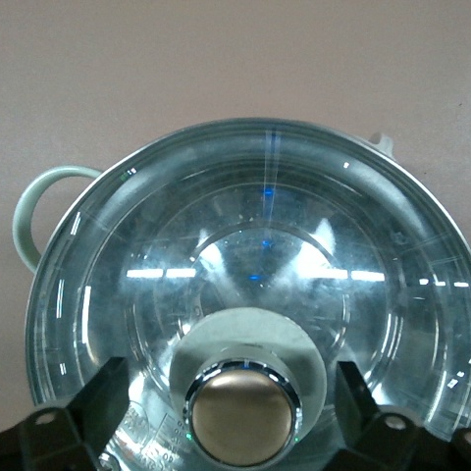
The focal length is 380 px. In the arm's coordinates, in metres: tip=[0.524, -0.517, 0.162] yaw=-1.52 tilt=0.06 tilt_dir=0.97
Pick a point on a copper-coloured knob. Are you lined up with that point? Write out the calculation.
Copper-coloured knob: at (240, 417)
Where the gripper would land: (232, 383)
Offset right in the image: about 0.006 m
Offset up in the image: about 0.000 m
Image right, in the arm's axes = (cos(yaw), sin(yaw)) = (cos(-1.52), sin(-1.52)) = (0.051, -0.999)
Image up, in the arm's axes = (-sin(yaw), cos(yaw)) = (0.999, 0.051)
Move = offset right * image right + offset up * image up = 0.006 * (0.051, -0.999) + 0.000 * (0.999, 0.051) = (0.000, -0.006) m
Goal = tip + move = (0.524, -0.517) + (0.000, -0.006) = (0.524, -0.523) m
Distance to move = sqrt(0.000^2 + (-0.006)^2) = 0.006 m
Lined up (within 0.02 m)? 0.006 < 0.02, so yes
